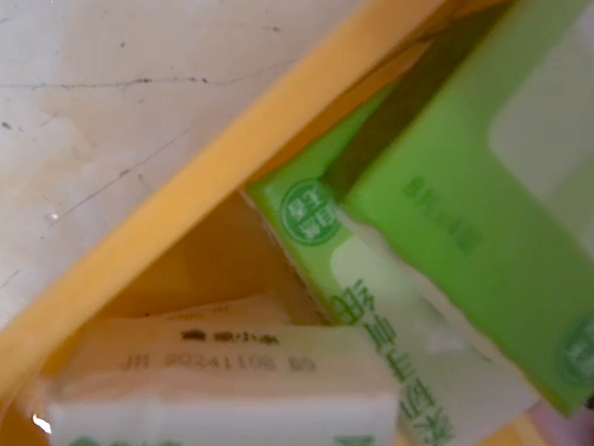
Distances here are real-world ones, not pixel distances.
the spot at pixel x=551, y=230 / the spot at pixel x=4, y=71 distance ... 0.113 meters
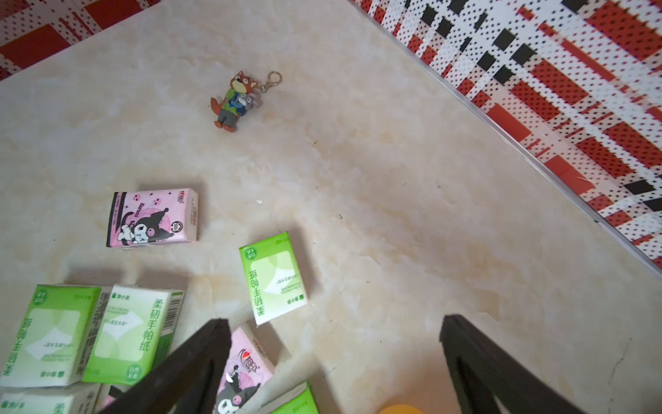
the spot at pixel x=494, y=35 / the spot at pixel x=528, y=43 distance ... 0.042 meters
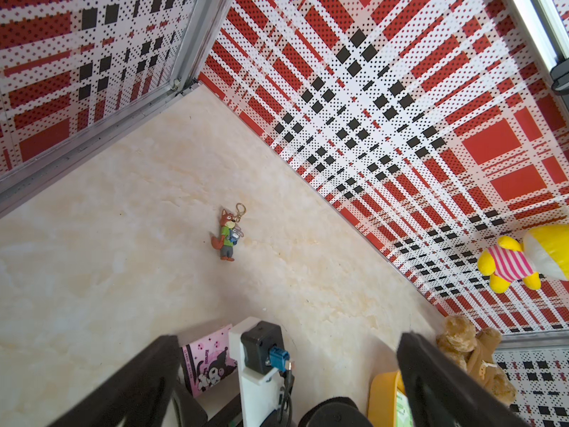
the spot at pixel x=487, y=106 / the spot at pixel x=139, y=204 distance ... 0.596 meters
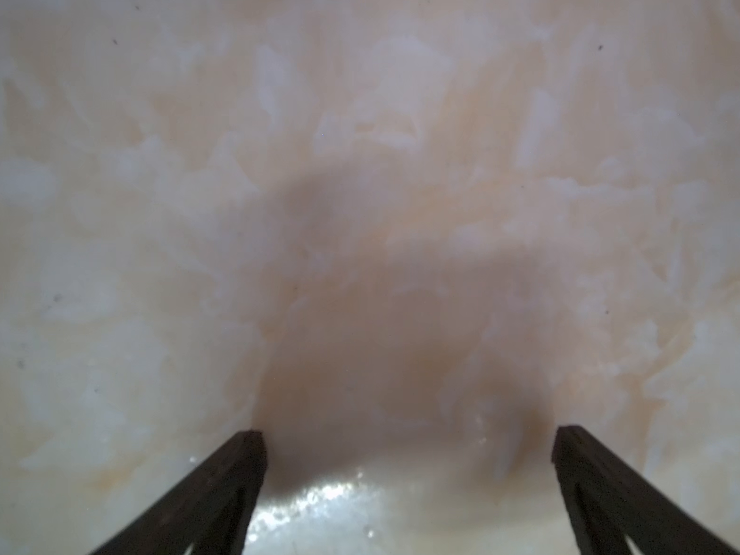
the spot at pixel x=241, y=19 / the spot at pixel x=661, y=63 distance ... 0.128 meters
